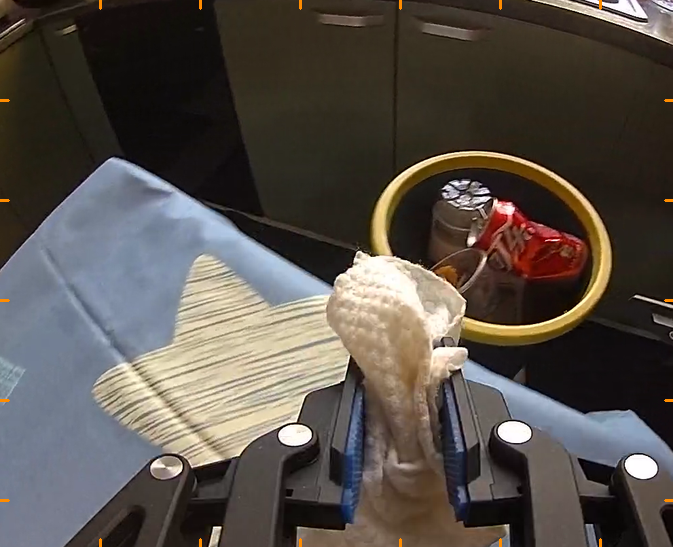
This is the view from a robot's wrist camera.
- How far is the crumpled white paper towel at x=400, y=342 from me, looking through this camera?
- 10.1 cm
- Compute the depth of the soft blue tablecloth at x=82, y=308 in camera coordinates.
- 29.5 cm
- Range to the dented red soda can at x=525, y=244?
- 35.8 cm
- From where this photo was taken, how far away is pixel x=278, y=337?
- 27.1 cm
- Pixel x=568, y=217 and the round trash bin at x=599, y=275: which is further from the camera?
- pixel x=568, y=217
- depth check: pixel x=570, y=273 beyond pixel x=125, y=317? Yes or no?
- yes
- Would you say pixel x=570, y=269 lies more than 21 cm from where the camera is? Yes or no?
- yes
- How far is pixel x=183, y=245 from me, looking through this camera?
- 32.6 cm
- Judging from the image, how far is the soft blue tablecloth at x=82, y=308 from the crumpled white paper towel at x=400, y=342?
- 29.7 cm
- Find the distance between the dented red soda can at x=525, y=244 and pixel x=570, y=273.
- 5.7 cm
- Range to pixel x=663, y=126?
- 48.6 cm
